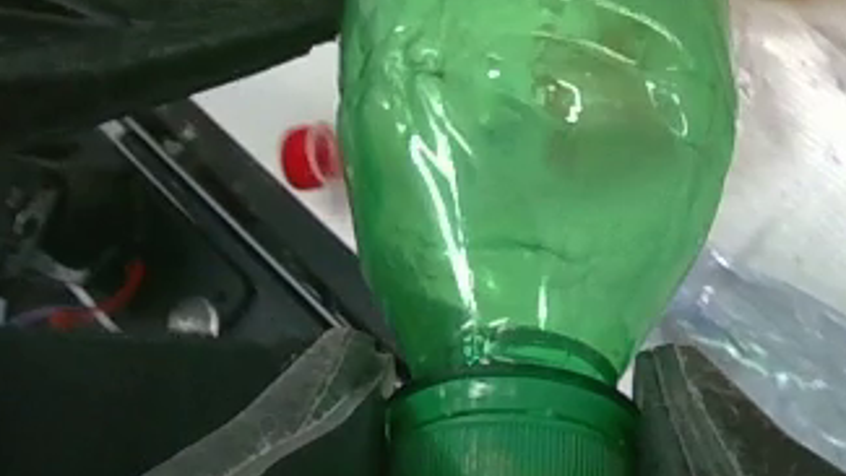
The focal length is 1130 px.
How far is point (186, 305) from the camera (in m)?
0.60
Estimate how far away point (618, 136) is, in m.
0.14
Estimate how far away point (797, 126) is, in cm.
49.1
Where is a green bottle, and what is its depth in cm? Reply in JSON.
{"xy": [532, 58], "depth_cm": 14.4}
